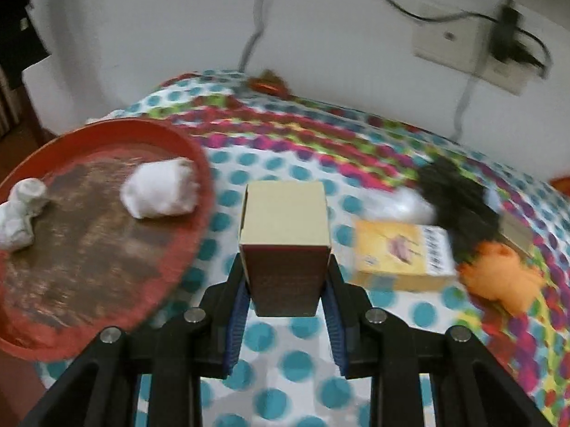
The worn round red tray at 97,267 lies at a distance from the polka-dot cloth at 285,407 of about 8.0 inches.
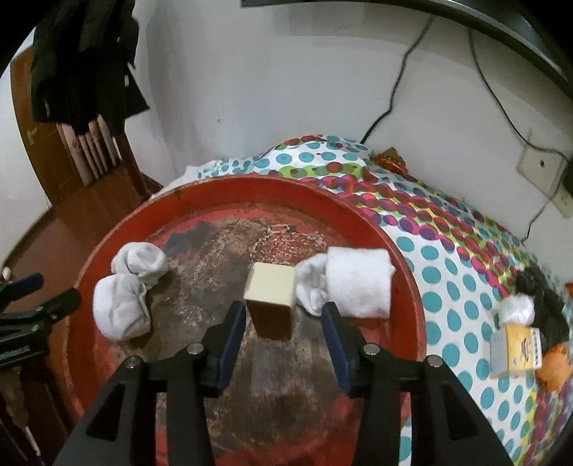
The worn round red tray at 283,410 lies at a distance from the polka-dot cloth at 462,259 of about 10.5 inches.
